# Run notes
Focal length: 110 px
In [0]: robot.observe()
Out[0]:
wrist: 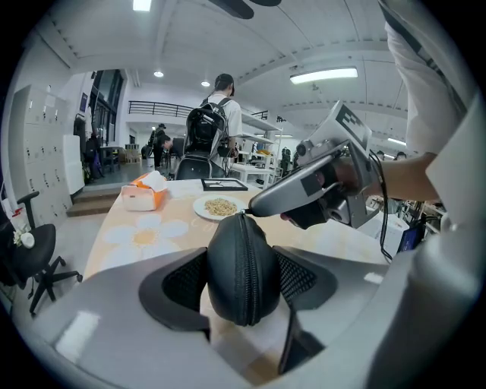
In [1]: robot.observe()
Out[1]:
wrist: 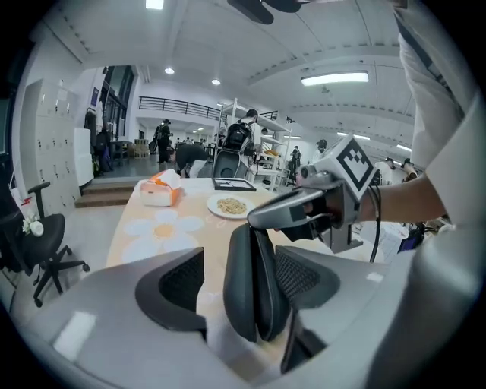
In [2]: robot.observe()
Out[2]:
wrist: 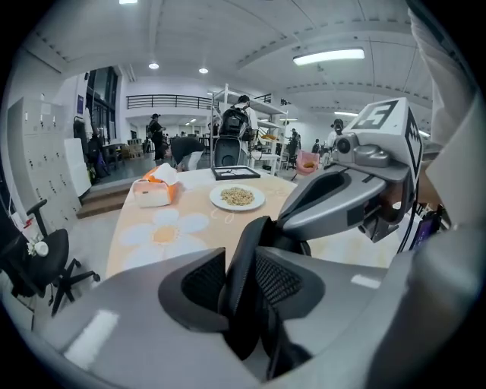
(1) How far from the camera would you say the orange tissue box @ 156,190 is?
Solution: It's 238 millimetres away.
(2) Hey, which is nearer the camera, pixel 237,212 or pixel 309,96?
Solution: Pixel 237,212.
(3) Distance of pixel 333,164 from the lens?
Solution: Roughly 125 millimetres.
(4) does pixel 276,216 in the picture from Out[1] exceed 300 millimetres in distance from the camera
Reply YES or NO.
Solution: NO
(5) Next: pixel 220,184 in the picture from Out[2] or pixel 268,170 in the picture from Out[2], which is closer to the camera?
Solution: Going with pixel 220,184 in the picture from Out[2].
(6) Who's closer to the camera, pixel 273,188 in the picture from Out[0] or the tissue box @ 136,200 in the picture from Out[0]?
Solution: Should be pixel 273,188 in the picture from Out[0].
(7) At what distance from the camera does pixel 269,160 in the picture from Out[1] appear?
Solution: Looks like 3380 millimetres.
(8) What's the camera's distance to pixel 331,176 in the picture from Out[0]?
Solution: It's roughly 114 millimetres from the lens.
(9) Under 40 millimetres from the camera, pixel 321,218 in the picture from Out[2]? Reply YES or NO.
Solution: NO
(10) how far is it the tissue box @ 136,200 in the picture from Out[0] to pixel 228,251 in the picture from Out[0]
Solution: 296 millimetres or so.
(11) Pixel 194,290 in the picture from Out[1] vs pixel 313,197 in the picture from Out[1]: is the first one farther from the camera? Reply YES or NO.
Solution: NO
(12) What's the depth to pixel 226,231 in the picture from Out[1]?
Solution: Pixel 226,231 in the picture from Out[1] sits about 249 millimetres away.
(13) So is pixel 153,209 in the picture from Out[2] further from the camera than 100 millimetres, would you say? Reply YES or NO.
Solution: YES
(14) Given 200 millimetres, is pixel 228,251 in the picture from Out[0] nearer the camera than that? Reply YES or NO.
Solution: YES
